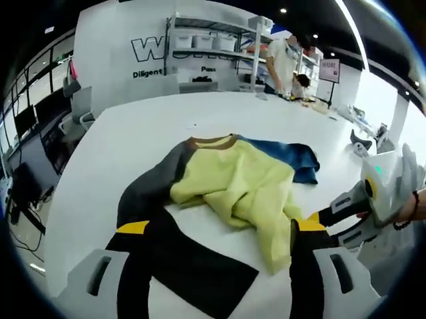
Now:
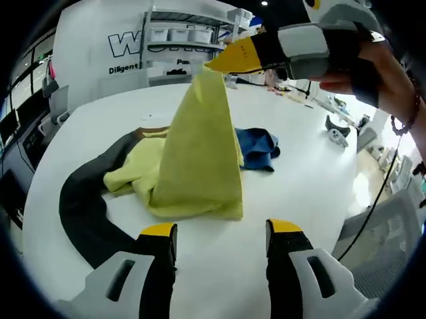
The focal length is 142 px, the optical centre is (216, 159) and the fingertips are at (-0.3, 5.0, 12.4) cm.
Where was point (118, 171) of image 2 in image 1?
[183, 183]
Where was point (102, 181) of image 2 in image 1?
[169, 194]
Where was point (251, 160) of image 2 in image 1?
[299, 174]
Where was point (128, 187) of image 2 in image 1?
[196, 199]
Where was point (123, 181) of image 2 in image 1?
[193, 193]
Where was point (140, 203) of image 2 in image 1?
[214, 215]
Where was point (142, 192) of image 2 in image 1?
[226, 206]
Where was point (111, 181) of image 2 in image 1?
[180, 193]
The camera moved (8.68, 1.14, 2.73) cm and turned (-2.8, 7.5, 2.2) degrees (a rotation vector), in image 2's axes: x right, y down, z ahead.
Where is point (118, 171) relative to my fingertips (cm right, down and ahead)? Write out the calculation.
In image 1: (183, 183)
Lens distortion: too large to triangulate
Depth by eye ≈ 20.4 cm
Right of the camera ≈ -17.2 cm
Down from the camera ≈ 2.1 cm
From the fingertips = (right, down, depth) - fingertips = (-17.2, 2.1, 20.4) - (-0.3, 5.0, 12.4) = (-16.9, -2.9, 8.0) cm
Is that point where the fingertips would close? no
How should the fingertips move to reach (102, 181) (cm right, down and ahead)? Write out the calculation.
In image 1: (169, 194)
Lens distortion: too large to triangulate
Depth by eye ≈ 17.6 cm
Right of the camera ≈ -18.8 cm
Down from the camera ≈ 3.7 cm
From the fingertips = (right, down, depth) - fingertips = (-18.8, 3.7, 17.6) - (-0.3, 5.0, 12.4) = (-18.5, -1.3, 5.2) cm
Is that point where the fingertips would close? no
